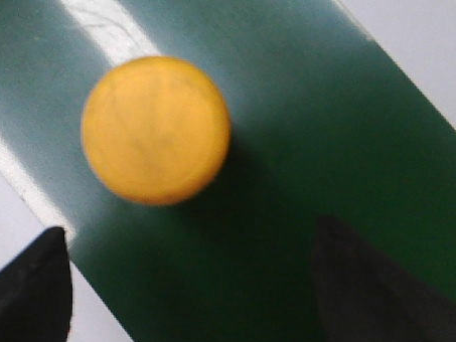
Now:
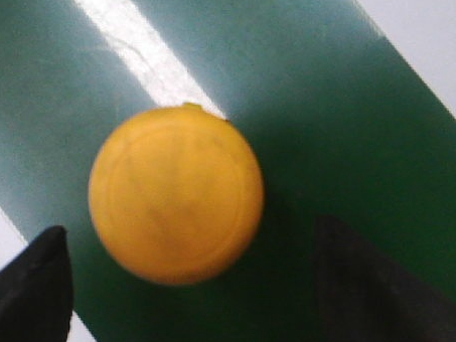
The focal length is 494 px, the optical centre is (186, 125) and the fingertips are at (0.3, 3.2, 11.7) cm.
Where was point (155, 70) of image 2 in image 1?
[140, 44]
